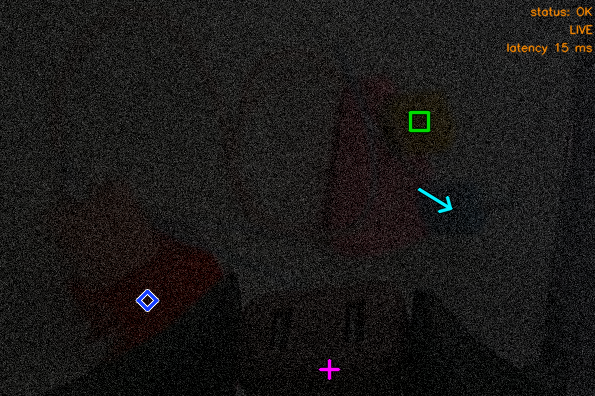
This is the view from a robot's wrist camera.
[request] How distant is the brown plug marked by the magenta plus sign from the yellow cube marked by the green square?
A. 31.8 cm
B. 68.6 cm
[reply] A
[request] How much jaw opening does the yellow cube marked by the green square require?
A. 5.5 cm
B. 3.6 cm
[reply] A
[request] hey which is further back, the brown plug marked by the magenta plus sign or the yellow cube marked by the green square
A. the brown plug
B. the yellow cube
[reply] B
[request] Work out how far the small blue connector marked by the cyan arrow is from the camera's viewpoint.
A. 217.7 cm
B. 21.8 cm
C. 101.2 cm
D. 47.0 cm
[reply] D
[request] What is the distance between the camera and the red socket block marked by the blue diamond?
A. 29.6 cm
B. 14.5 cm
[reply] A
